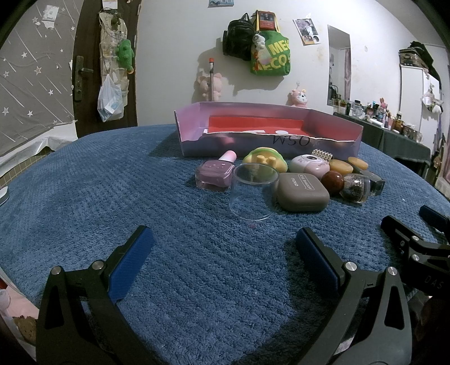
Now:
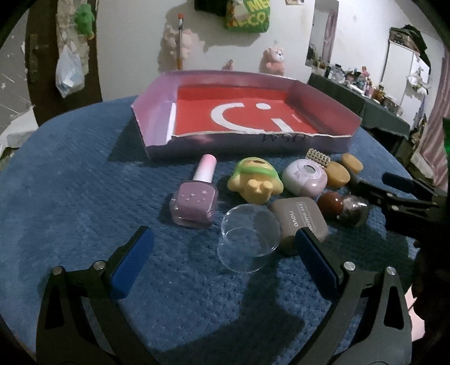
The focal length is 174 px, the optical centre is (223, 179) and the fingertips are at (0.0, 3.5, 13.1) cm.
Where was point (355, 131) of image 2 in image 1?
[358, 138]
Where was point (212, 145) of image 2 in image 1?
[233, 146]
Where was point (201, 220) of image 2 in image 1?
[219, 184]
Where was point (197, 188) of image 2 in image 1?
[218, 162]
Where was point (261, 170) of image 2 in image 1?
[268, 151]
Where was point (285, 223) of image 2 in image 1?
[287, 184]
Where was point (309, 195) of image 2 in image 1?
[311, 173]
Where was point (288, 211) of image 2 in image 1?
[290, 178]
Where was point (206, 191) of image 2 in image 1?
[224, 164]
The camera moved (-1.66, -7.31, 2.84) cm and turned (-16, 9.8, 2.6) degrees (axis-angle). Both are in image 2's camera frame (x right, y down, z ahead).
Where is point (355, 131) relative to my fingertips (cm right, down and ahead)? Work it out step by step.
In image 1: (358, 138)
Lens distortion: noticeable, but triangulation still works here
Corrected for the turn = (358, 138) rotated by (16, -9.8, -2.6) degrees = (324, 84)
Disparity in y = 84 - 131 = -47 px
Pixels from centre = 84 - 179 = -95 px
Depth = (focal length * move down - pixels from centre * move ahead) / disparity = (174 * (-7.31) - (-95) * 2.84) / (-47) = (-1271.94 - (-269.8)) / (-47) = -1002.14 / (-47) = 21.3 cm
Right of the camera ≈ 21.2 cm
Down from the camera ≈ -7.7 cm
Offset = (right, down, depth) - fingertips = (21.2, -7.7, 21.3) - (0.0, 3.5, 13.1) = (21.2, -11.2, 8.2) cm
Would closing now pinch that exact spot? no
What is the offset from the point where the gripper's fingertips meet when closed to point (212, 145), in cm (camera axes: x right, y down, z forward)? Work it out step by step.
In image 1: (233, 146)
Lens distortion: small
Corrected for the turn = (233, 146) rotated by (16, -9.8, -2.6) degrees = (200, 91)
Disparity in y = 91 - 145 = -54 px
Pixels from centre = 91 - 179 = -88 px
Depth = (focal length * move down - pixels from centre * move ahead) / disparity = (174 * (-7.31) - (-88) * 2.84) / (-54) = (-1271.94 - (-249.92)) / (-54) = -1022.02 / (-54) = 18.9 cm
Right of the camera = (x - centre x) * depth / focal length = (212 - 223) * 18.9 / 174 = -1.2 cm
Down from the camera = (y - centre y) * depth / focal length = (145 - 179) * 18.9 / 174 = -3.7 cm
Offset = (right, down, depth) - fingertips = (-1.2, -3.7, 18.9) - (0.0, 3.5, 13.1) = (-1.2, -7.2, 5.8) cm
Would closing now pinch that exact spot? no
